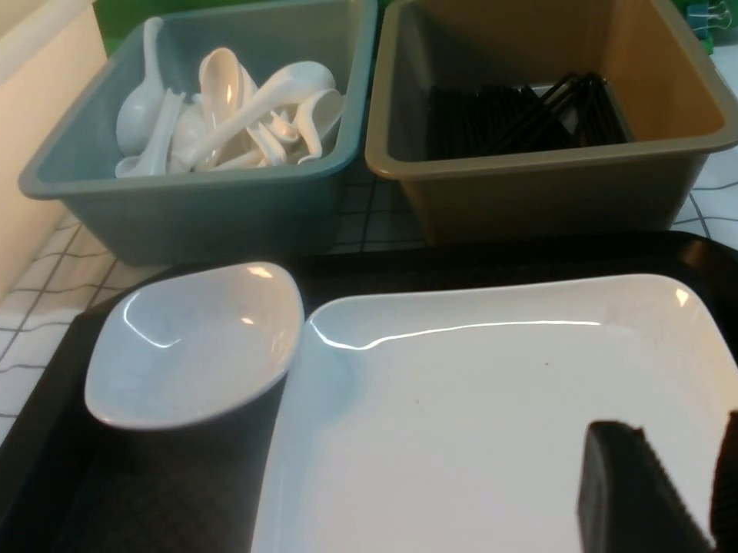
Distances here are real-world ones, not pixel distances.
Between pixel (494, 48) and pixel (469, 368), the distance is 388 millimetres.
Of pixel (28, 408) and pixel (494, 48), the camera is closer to pixel (28, 408).
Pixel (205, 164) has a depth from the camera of 567 millimetres.
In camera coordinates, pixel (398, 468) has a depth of 374 millimetres.
